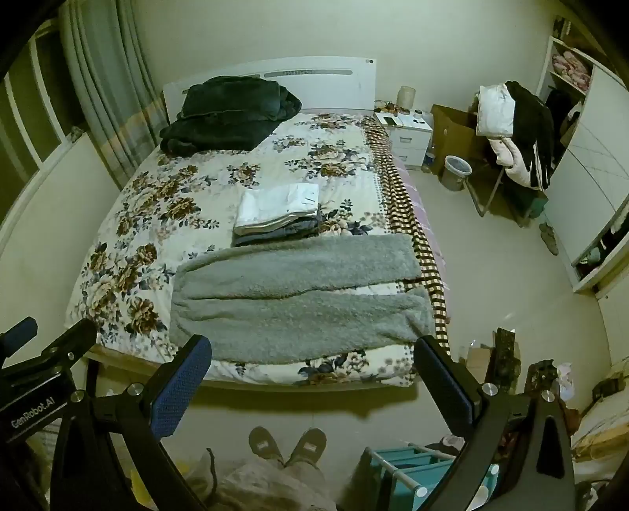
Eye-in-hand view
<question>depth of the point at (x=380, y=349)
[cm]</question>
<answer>I'd estimate 69.6 centimetres.</answer>
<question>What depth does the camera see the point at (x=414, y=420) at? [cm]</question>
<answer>It's roughly 92.6 centimetres from the lens.</answer>
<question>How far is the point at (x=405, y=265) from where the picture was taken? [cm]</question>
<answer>Maybe 80.4 centimetres.</answer>
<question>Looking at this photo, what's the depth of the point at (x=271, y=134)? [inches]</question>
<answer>About 54.3 inches from the camera.</answer>
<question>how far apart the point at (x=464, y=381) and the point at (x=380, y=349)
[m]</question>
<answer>0.666 metres</answer>
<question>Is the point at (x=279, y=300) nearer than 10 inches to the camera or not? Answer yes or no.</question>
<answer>no</answer>
